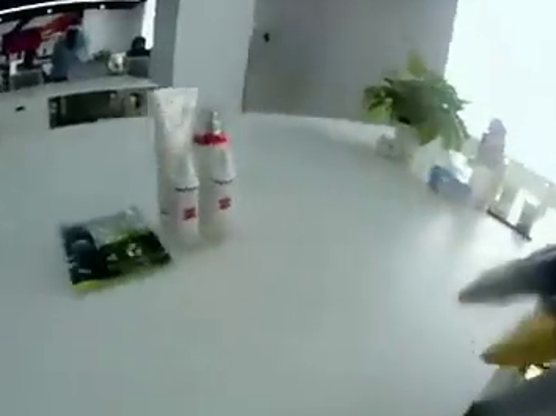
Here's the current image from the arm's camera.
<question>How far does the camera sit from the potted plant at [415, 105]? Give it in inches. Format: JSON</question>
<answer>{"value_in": 39.7}</answer>
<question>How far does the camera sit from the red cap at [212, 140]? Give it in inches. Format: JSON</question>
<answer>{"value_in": 15.4}</answer>
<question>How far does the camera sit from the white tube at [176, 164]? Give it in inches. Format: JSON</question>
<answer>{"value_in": 13.9}</answer>
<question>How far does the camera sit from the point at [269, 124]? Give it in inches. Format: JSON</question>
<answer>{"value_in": 45.3}</answer>
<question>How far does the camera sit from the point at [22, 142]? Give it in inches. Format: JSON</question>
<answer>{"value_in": 29.7}</answer>
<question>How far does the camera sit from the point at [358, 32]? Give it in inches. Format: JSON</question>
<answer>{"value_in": 100.8}</answer>
